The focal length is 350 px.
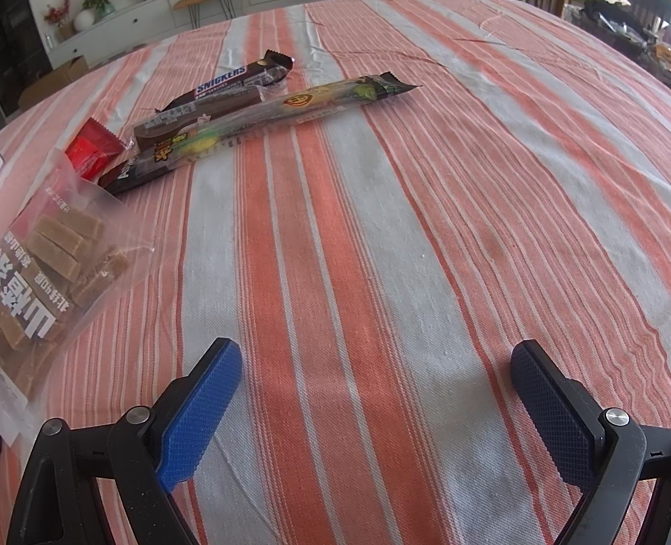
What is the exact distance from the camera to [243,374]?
0.389 feet

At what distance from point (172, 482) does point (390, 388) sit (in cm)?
7.5

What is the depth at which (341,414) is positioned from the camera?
0.353ft

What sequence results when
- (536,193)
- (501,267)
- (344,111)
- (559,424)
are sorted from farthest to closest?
(344,111) → (536,193) → (501,267) → (559,424)

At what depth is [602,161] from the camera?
16.1cm

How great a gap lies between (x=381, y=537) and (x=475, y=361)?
69mm

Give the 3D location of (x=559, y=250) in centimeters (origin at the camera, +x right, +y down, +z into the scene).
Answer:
(9.9, -0.8, 13.1)

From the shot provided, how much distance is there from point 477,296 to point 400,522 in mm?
87

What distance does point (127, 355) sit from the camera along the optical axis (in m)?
0.126

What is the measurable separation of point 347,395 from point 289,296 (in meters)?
0.045

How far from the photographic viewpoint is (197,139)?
7.19 inches

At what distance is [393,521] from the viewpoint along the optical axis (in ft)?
0.282

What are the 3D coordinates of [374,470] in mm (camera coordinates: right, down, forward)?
(11, 63, 96)

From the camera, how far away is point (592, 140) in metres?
0.173

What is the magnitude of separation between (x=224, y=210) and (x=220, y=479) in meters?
0.121

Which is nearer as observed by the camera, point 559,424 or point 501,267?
point 559,424

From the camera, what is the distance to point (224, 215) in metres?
0.162

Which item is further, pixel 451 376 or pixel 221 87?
pixel 221 87

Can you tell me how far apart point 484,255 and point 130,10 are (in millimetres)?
2936

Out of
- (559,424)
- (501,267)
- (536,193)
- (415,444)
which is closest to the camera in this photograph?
(559,424)

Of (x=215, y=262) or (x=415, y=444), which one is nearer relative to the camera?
(x=415, y=444)

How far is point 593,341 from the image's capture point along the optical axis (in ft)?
0.349

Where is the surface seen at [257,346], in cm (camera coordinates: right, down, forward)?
(-2.9, 2.7, 12.4)
